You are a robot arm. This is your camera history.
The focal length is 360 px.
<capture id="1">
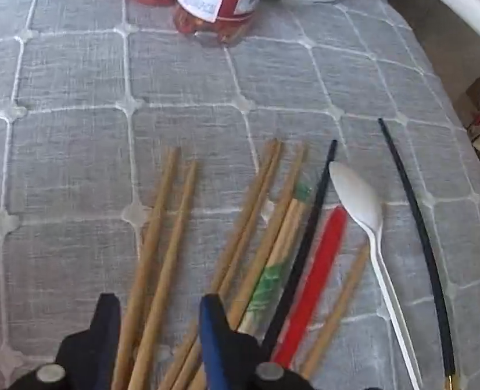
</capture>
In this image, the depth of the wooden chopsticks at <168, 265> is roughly seven inches.
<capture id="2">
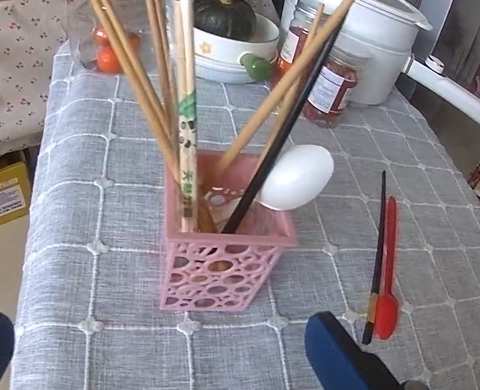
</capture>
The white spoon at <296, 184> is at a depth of eight inches.
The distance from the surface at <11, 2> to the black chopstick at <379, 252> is twenty-three inches.
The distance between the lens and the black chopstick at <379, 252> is fourteen inches.
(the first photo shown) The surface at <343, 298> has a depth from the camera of eight inches.
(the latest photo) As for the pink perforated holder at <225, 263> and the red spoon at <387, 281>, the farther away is the red spoon.
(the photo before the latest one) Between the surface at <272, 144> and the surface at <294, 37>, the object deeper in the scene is the surface at <294, 37>.
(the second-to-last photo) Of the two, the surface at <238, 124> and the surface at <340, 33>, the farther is the surface at <340, 33>.
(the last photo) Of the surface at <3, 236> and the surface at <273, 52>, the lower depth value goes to the surface at <273, 52>.
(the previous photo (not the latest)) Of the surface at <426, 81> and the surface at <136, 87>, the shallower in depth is the surface at <136, 87>.
